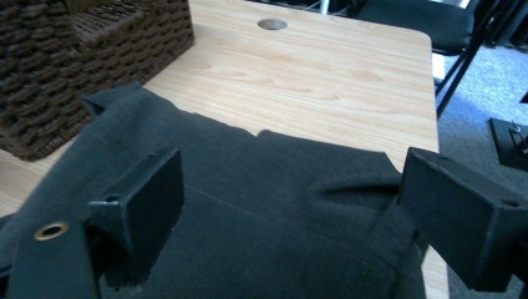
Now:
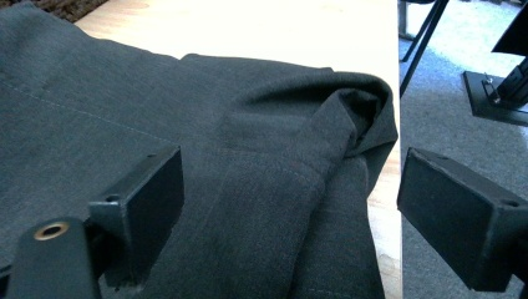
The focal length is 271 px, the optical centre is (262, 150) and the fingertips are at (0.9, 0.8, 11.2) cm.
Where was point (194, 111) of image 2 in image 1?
[271, 187]
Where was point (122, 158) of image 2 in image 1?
[212, 226]
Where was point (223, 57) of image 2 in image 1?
[294, 138]
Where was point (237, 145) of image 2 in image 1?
[315, 229]
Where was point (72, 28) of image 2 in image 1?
[171, 106]
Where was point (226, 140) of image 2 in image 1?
[304, 222]
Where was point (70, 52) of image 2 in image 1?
[172, 131]
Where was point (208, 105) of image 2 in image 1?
[283, 183]
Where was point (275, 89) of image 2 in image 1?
[349, 184]
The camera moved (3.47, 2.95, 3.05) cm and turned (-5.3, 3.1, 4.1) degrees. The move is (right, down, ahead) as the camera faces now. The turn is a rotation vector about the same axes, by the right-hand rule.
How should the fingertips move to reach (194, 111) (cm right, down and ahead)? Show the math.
Match in image 1: (271, 187)
Lens distortion: small
Corrected for the turn = (271, 187) rotated by (5.3, -3.1, -4.1) degrees = (258, 162)
Parallax in x = 258 - 194 = 64 px
Pixels from centre = 258 - 262 = -4 px
Depth = (focal length * move right - pixels from centre * move ahead) / parallax = (271 * 3.47 - (-4) * 3.05) / 64 = (940.37 - (-12.2)) / 64 = 952.57 / 64 = 14.9 cm
Right of the camera = (x - centre x) * depth / focal length = (194 - 262) * 14.9 / 271 = -3.7 cm
Down from the camera = (y - centre y) * depth / focal length = (111 - 150) * 14.9 / 271 = -2.1 cm
From the fingertips = (right, down, depth) - fingertips = (-3.7, -2.1, 14.9) - (0.9, 0.8, 11.2) = (-4.6, -2.9, 3.7) cm
Between the fingers? no
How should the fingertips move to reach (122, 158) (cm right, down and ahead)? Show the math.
Match in image 1: (212, 226)
Lens distortion: small
Corrected for the turn = (212, 226) rotated by (5.3, -3.1, -4.1) degrees = (203, 204)
Parallax in x = 203 - 122 = 81 px
Pixels from centre = 203 - 262 = -59 px
Depth = (focal length * move right - pixels from centre * move ahead) / parallax = (271 * 3.47 - (-59) * 3.05) / 81 = (940.37 - (-179.95)) / 81 = 1120.32 / 81 = 13.8 cm
Right of the camera = (x - centre x) * depth / focal length = (122 - 262) * 13.8 / 271 = -7.1 cm
Down from the camera = (y - centre y) * depth / focal length = (158 - 150) * 13.8 / 271 = 0.4 cm
From the fingertips = (right, down, depth) - fingertips = (-7.1, 0.4, 13.8) - (0.9, 0.8, 11.2) = (-8.0, -0.4, 2.6) cm
Between the fingers? no
